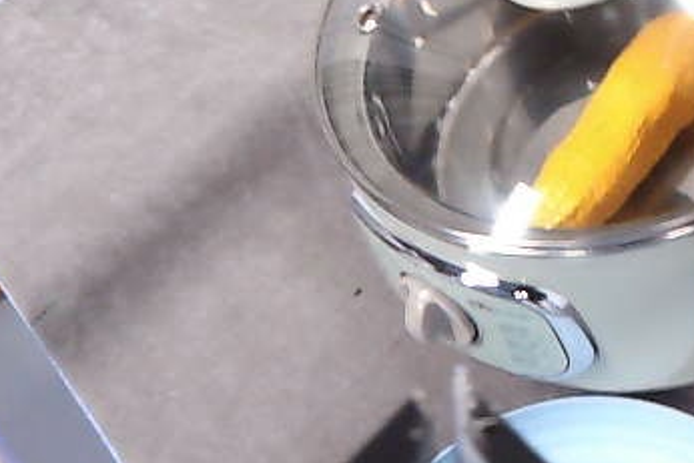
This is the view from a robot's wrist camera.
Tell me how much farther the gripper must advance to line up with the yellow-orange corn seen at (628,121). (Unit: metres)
0.264
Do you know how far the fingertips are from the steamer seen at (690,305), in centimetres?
21.4
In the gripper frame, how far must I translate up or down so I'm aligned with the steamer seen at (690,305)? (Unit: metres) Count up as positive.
-0.068
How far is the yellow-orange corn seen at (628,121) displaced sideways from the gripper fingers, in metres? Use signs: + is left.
-0.078
